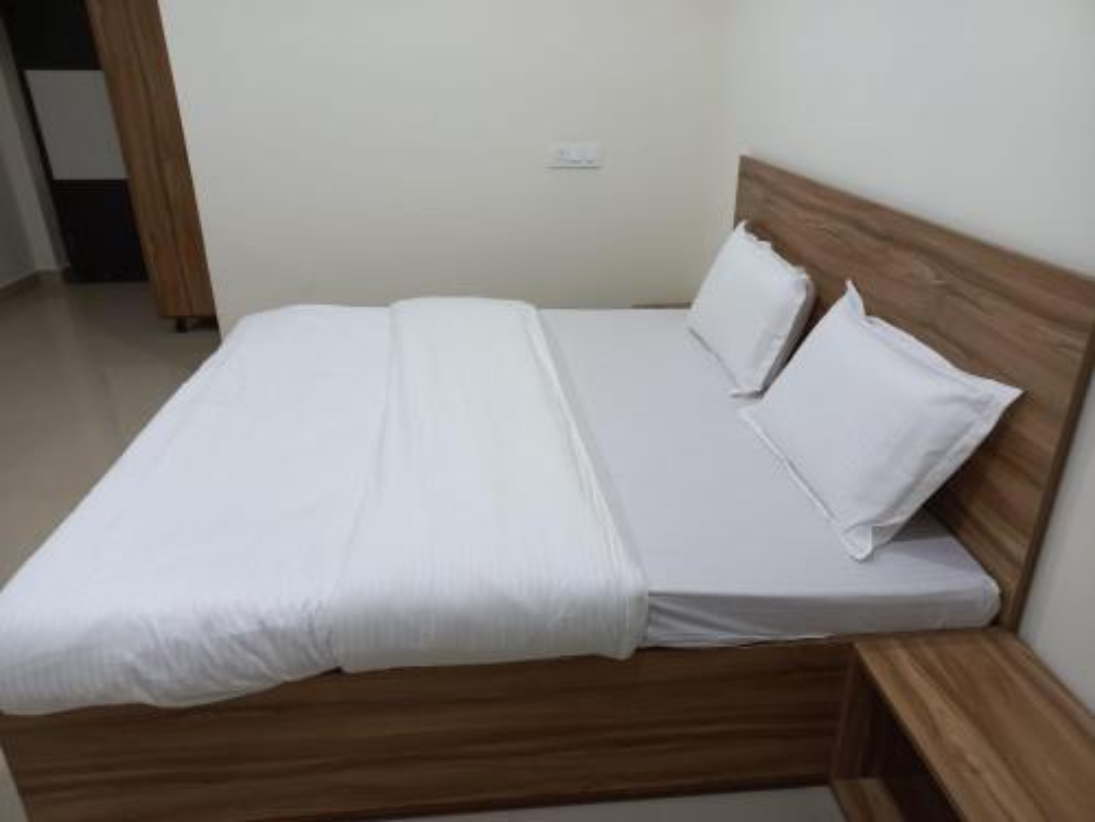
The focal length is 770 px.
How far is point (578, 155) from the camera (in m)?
3.311
